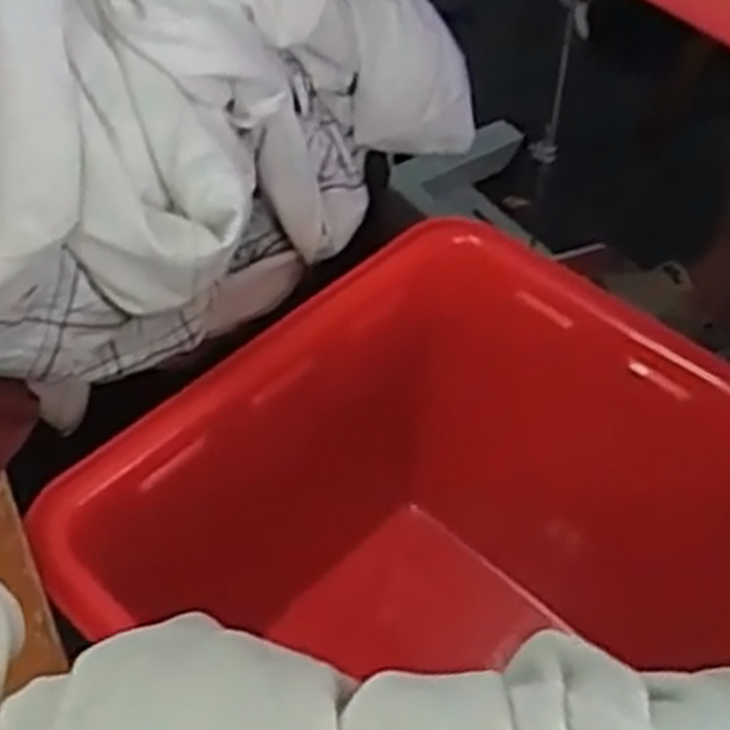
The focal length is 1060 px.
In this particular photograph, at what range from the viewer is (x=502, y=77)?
2067mm

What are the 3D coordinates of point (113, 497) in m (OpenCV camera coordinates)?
(-0.191, 0.100, 0.800)

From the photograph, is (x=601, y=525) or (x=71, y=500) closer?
(x=71, y=500)

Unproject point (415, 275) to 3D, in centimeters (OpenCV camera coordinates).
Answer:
(4.5, -8.3, 97.1)

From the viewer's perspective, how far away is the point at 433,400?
3.201 ft

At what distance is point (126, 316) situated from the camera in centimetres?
77.5

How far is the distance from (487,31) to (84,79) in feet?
4.488

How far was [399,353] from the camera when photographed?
96.7cm

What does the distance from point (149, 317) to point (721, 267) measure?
2.656 feet

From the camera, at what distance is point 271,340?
34.42 inches

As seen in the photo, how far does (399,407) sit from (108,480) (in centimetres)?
28.7

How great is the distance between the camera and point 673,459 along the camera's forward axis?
3.088ft

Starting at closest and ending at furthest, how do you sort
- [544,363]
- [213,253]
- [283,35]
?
[213,253]
[283,35]
[544,363]

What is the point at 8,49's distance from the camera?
0.723 metres

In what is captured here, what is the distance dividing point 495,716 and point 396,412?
2.041ft

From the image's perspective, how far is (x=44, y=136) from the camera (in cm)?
70.5

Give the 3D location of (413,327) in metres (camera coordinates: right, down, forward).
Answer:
(0.044, -0.035, 0.970)

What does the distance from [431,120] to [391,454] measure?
0.315m

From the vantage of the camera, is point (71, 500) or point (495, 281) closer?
point (71, 500)

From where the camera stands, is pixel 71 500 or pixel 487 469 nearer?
pixel 71 500

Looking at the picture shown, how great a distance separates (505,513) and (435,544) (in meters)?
0.231

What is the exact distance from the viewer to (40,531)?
0.754 metres

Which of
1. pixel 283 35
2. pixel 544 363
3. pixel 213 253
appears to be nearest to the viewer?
pixel 213 253
